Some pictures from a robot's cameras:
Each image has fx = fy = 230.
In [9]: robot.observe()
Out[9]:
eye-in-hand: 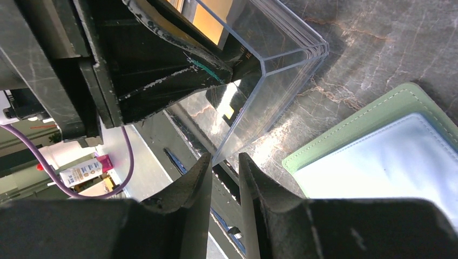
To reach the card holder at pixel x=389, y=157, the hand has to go right.
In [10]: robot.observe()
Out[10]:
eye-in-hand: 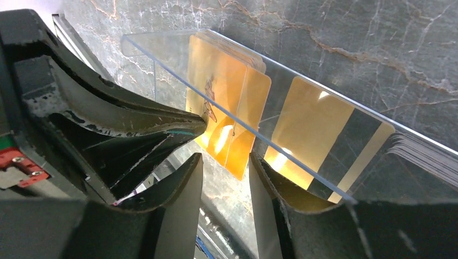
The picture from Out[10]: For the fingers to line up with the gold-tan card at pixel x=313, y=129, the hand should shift 50 mm right.
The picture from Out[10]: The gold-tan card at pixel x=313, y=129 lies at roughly 133 mm from the camera.
